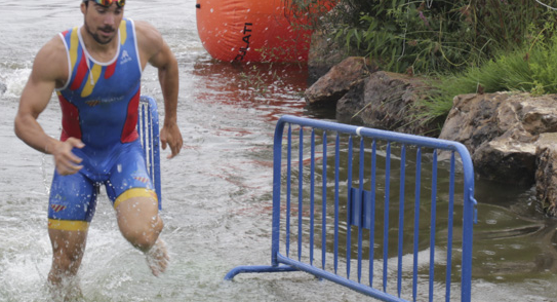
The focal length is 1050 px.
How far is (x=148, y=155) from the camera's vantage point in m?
7.23

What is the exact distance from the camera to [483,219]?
7.44 meters

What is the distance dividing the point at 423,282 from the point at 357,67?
5.32 m

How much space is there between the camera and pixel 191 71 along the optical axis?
513 inches

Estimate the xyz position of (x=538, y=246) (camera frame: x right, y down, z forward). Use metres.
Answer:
(1.69, 0.62, 6.84)

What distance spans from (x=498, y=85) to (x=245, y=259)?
3690 mm

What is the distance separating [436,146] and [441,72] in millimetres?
5767

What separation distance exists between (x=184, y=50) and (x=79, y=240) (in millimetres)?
9037

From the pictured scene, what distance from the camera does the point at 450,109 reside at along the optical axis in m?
9.38

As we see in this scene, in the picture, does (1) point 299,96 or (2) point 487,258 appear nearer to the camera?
(2) point 487,258

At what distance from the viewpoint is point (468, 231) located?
4.51 meters

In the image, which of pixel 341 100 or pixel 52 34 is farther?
pixel 52 34

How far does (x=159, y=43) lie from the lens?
552cm

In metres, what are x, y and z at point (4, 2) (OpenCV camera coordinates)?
(-4.45, -2.41, 16.93)

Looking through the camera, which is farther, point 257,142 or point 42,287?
point 257,142

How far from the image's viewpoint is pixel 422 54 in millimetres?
10600

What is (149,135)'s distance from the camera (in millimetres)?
7225

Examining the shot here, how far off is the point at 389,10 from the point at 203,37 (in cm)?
338

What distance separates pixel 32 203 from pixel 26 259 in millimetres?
1340

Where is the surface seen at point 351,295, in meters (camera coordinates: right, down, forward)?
(0.42, 0.84, 6.10)

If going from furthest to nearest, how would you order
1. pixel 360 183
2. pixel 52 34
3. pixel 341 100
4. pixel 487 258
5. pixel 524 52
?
1. pixel 52 34
2. pixel 341 100
3. pixel 524 52
4. pixel 487 258
5. pixel 360 183

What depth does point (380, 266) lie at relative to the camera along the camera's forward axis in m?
6.54

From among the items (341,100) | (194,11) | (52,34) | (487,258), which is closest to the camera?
(487,258)
